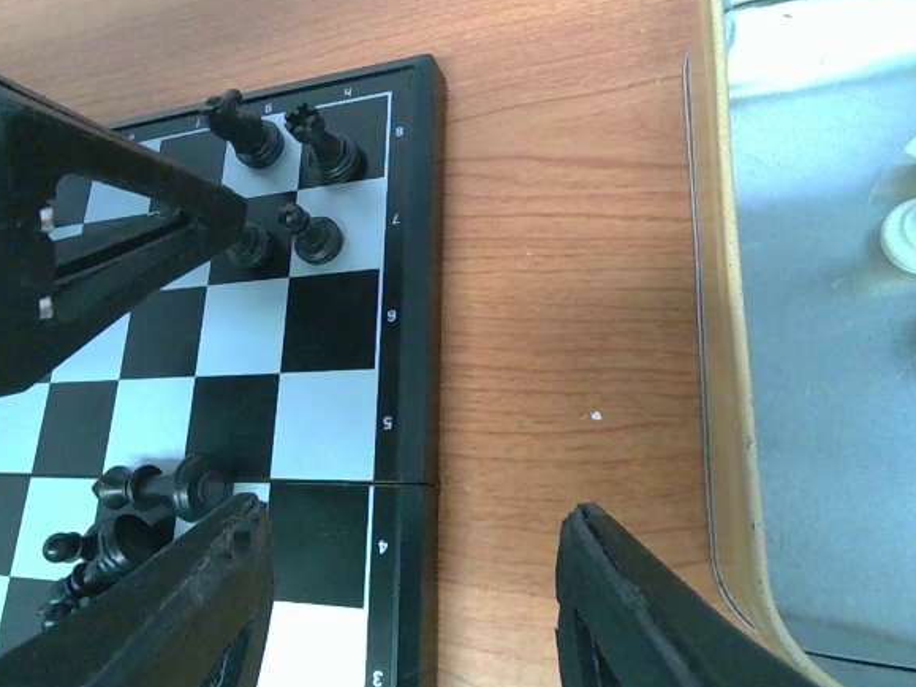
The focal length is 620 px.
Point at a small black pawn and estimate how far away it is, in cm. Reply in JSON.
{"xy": [315, 235], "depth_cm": 19.2}
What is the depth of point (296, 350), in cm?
19.2
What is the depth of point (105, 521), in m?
0.19
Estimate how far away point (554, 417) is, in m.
0.18
